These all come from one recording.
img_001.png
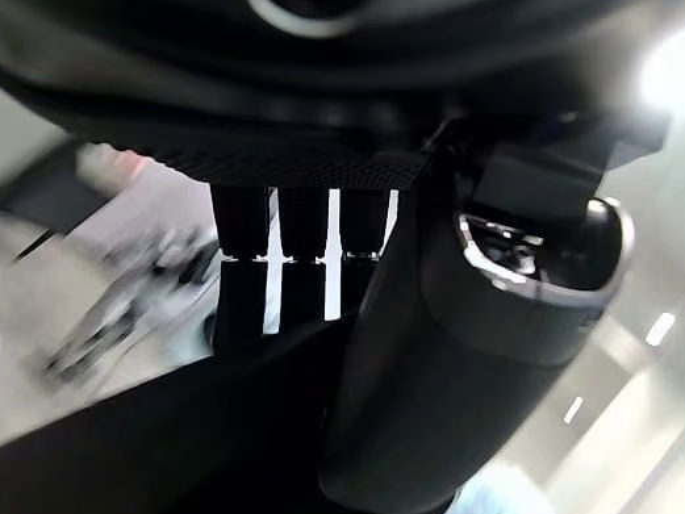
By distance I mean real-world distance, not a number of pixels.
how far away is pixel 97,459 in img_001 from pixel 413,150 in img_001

About 81 mm apart.

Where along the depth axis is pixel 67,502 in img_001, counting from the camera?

I'd estimate 70 mm.

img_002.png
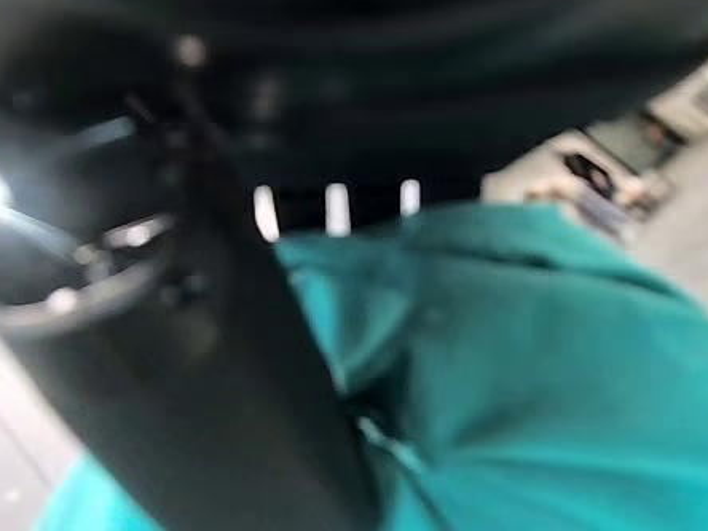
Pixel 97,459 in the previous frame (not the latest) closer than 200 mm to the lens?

yes

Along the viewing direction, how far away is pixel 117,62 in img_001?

54 mm or so.

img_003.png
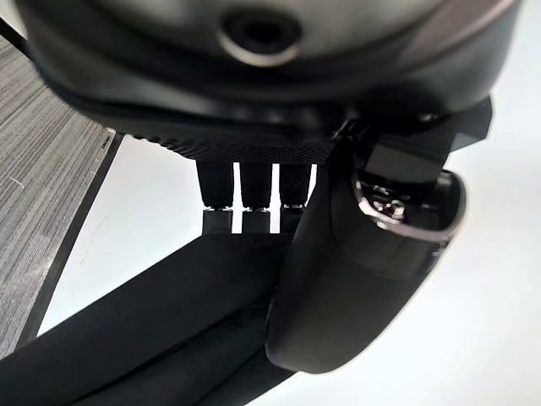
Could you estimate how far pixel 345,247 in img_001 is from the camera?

The camera is 143 mm from pixel 345,247 in img_001.

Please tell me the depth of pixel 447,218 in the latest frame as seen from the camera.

About 58 mm.

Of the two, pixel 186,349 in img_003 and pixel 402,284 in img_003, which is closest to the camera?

Pixel 402,284 in img_003, it seems.

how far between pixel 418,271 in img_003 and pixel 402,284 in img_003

~5 mm

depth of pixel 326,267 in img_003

Looks like 66 mm.

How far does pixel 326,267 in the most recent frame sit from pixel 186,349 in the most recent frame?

Looks like 77 mm.

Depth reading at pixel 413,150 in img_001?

Close to 67 mm.

